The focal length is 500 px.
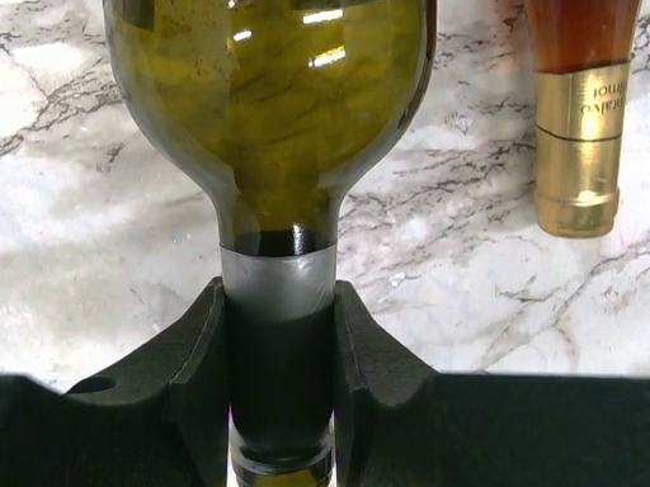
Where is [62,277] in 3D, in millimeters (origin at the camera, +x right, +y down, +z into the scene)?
(-95, 12, 176)

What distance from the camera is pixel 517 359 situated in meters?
0.24

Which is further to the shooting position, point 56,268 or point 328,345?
point 56,268

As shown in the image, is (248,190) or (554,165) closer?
(248,190)

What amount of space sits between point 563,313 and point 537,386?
0.747ft

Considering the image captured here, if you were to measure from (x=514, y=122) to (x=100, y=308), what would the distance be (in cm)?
17.9

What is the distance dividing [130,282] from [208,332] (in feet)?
0.32

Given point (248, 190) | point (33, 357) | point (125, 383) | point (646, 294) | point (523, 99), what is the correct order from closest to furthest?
point (125, 383), point (248, 190), point (33, 357), point (523, 99), point (646, 294)

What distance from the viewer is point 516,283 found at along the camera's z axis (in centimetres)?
22.7

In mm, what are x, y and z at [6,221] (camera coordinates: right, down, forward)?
(-109, -8, 166)

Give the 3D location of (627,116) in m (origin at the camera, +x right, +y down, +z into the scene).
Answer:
(0.133, -0.056, 0.219)

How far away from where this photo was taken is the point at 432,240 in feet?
0.69

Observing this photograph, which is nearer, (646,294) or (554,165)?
(554,165)

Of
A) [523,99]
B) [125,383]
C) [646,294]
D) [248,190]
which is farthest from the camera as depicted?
[646,294]

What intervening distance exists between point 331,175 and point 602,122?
113 mm

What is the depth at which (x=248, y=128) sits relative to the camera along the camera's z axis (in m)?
0.10

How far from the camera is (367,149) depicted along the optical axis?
109 millimetres

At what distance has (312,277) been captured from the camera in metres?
0.12

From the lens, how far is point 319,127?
9.9 centimetres

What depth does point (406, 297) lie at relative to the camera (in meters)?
0.21

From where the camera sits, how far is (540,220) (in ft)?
0.65

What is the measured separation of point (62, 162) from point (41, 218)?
0.02m

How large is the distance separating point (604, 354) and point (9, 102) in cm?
28.0
